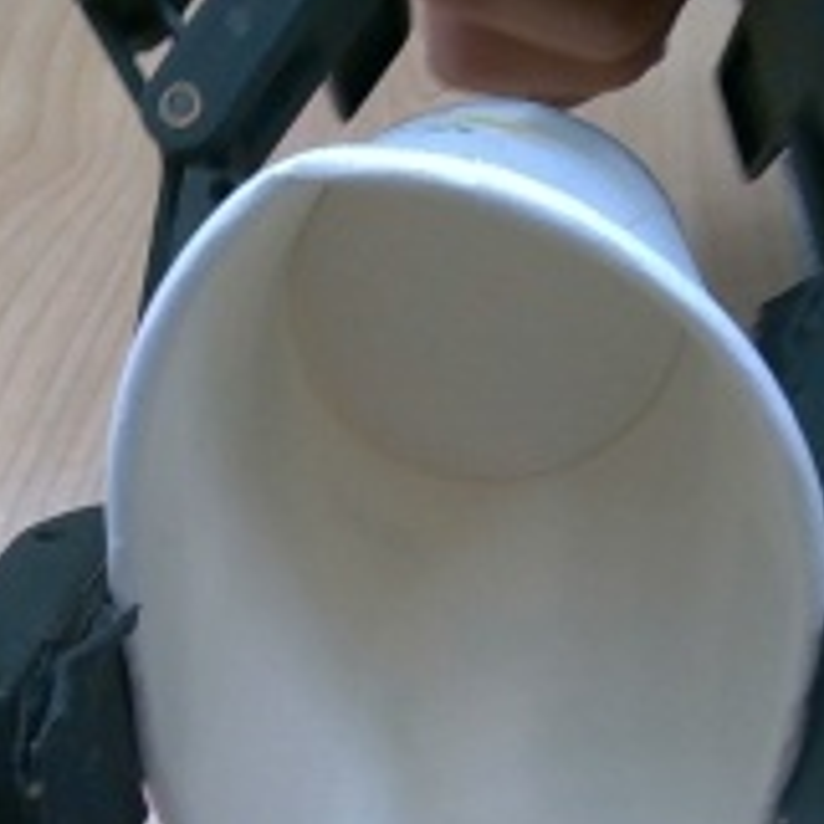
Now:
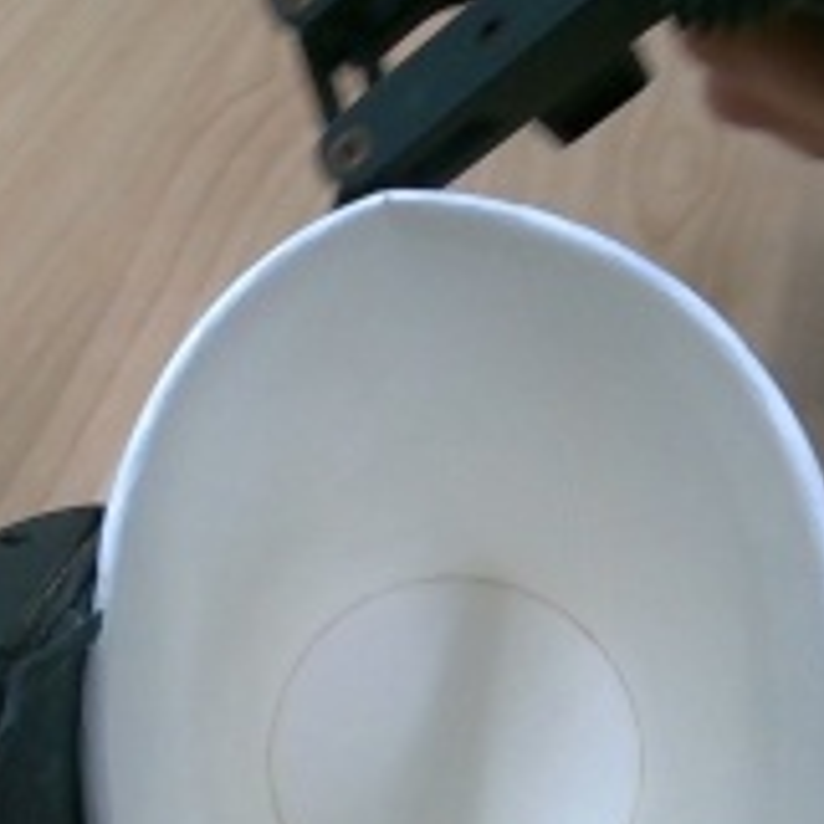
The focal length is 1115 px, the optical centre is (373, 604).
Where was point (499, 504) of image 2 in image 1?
[205, 508]
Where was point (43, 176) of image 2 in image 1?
out of view
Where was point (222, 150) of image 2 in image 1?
out of view
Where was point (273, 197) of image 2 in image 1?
out of view
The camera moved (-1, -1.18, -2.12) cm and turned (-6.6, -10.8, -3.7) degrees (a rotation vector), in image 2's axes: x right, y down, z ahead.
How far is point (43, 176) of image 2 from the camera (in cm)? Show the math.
Same point in image 1: out of view, so can't triangulate
Depth ≈ 30.8 cm
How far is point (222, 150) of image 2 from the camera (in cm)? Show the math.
Same point in image 1: out of view, so can't triangulate
Depth ≈ 30.9 cm
